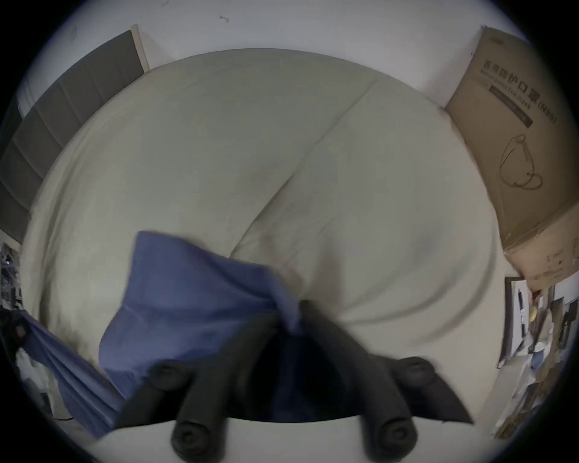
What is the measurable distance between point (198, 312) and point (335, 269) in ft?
0.32

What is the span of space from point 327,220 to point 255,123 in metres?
0.14

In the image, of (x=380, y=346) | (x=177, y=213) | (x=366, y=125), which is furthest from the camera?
(x=366, y=125)

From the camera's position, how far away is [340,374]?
0.155 ft

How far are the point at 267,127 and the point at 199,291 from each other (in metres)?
0.17

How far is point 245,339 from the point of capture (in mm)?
67

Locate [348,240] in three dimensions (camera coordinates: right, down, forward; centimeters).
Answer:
(4.3, 0.7, 11.9)

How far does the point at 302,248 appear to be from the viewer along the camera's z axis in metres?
0.12

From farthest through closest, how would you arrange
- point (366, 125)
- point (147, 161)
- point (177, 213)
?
point (366, 125), point (147, 161), point (177, 213)

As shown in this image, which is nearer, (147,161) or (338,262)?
(338,262)

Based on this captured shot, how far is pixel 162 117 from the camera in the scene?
0.17 meters

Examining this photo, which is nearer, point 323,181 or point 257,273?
point 257,273

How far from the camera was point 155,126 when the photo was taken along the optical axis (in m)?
0.16

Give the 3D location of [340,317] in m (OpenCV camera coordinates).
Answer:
(0.033, 0.055, 0.098)

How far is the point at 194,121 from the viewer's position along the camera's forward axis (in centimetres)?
16.4

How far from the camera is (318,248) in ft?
0.38

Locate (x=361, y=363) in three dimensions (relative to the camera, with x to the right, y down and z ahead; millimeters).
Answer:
(28, 51, 49)

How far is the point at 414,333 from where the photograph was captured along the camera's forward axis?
0.10 metres

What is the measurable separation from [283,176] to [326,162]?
1.72 inches

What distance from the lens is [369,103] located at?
214 millimetres

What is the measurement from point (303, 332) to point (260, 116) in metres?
0.21

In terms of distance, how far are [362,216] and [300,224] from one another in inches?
2.01

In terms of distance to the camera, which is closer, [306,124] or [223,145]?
[223,145]
